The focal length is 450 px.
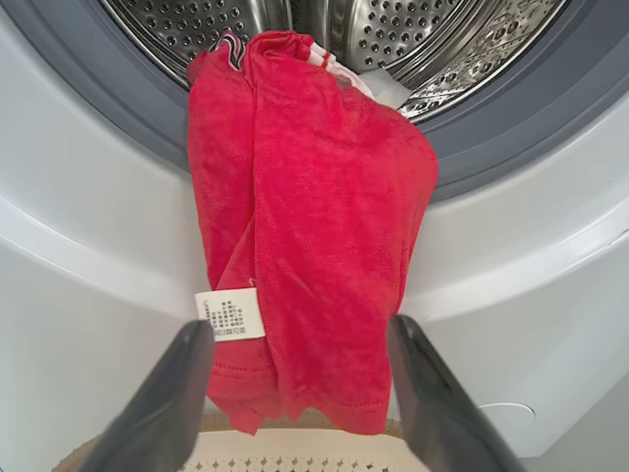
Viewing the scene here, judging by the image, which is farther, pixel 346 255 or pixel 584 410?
pixel 584 410

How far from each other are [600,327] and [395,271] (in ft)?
0.70

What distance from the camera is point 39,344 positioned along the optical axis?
0.25 m

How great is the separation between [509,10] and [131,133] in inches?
17.19

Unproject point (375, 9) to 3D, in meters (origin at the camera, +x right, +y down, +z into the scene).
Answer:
(0.067, -0.253, 0.508)

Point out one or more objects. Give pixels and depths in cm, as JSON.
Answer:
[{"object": "hanging garment", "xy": [304, 209], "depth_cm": 19.3}]

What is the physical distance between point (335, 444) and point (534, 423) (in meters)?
0.20

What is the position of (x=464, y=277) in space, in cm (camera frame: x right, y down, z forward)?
(9.6, 2.7, 29.0)

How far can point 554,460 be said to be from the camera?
463 mm

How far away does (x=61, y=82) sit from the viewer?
18.9cm

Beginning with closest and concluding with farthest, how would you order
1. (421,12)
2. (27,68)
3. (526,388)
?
(27,68)
(526,388)
(421,12)

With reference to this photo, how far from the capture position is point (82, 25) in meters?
0.19

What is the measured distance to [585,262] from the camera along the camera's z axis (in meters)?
0.28

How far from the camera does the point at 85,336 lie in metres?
0.26

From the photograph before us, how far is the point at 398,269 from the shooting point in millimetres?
205

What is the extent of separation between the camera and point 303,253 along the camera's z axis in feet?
0.64

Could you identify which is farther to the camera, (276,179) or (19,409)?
(19,409)

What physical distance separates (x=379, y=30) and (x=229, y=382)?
44.8 centimetres
